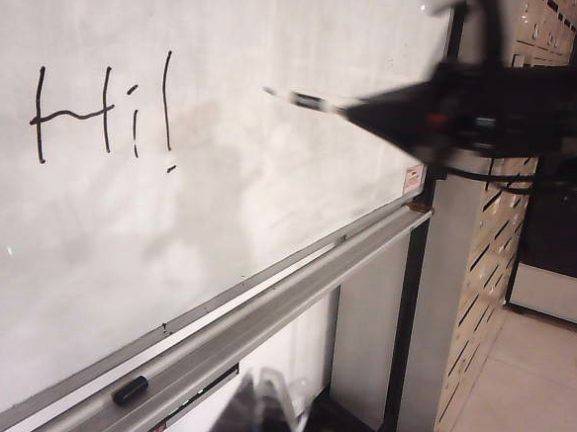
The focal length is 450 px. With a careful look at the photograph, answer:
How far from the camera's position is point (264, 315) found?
598mm

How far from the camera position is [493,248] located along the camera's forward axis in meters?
1.54

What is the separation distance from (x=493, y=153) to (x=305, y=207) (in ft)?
1.34

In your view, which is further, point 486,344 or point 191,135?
point 486,344

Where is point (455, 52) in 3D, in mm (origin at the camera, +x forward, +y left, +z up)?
(1019, -381, 372)

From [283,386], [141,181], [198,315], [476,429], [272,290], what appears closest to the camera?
[141,181]

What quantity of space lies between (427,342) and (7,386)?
1174 millimetres

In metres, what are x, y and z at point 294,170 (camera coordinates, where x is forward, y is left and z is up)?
(0.635, -0.008, 0.065)

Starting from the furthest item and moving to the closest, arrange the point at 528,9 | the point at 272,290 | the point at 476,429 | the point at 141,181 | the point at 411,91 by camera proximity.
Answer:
the point at 476,429 → the point at 528,9 → the point at 272,290 → the point at 141,181 → the point at 411,91

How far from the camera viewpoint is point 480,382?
76.07 inches

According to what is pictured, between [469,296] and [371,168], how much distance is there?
0.74m

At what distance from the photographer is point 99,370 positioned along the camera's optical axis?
17.58 inches

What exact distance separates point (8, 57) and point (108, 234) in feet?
0.54

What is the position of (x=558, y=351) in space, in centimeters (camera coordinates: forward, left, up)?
(216.9, -131.3, -65.9)

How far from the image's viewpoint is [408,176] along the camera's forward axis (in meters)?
1.06

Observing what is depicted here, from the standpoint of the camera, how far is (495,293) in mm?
1906

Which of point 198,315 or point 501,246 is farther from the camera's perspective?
point 501,246

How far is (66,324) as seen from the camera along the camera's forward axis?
0.41 metres

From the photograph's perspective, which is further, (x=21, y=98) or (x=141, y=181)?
(x=141, y=181)

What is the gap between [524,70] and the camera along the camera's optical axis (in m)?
0.29

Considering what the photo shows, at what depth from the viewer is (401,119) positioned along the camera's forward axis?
1.040ft

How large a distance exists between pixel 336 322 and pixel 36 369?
125.3cm

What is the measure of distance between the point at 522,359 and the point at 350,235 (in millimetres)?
1698
